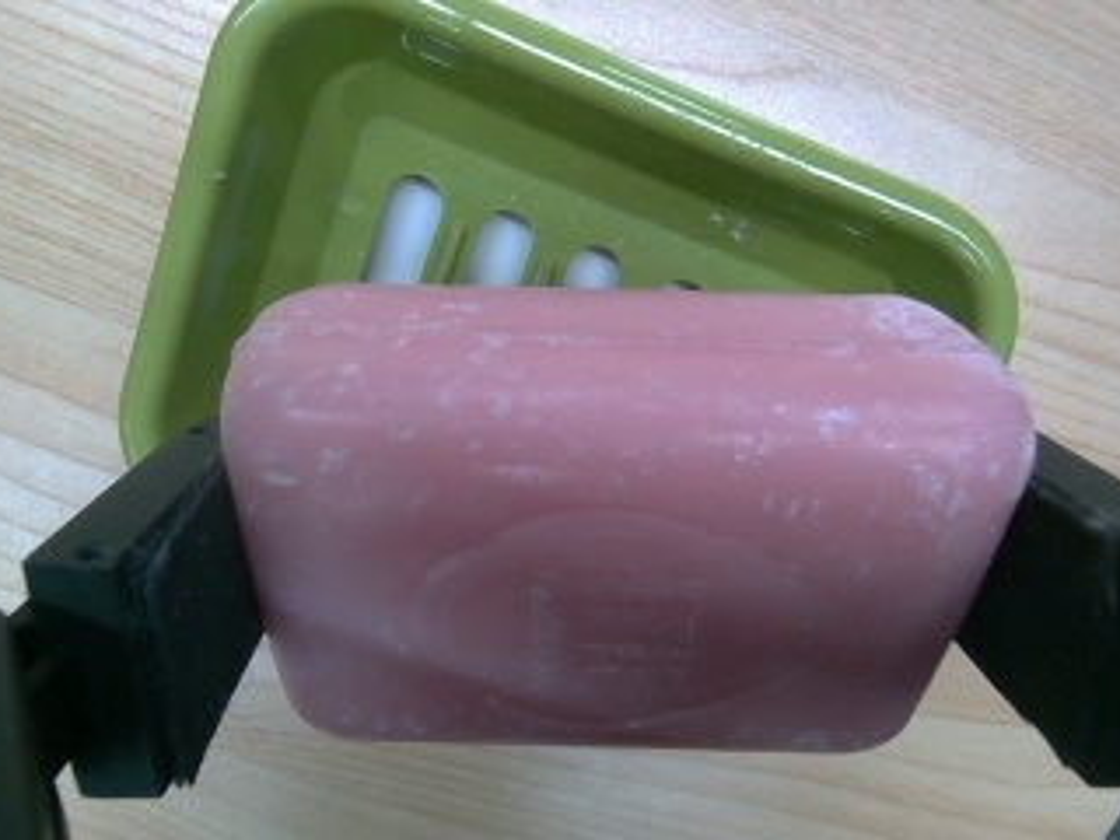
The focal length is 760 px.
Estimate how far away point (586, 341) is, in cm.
6.7
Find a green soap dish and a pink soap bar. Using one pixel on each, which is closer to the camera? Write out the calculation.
Green soap dish: pixel (379, 96), depth ≈ 12.6 cm
Pink soap bar: pixel (628, 509), depth ≈ 6.6 cm
Depths: 6.6 < 12.6
Closer: pink soap bar
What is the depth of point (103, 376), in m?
0.149
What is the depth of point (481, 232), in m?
0.138
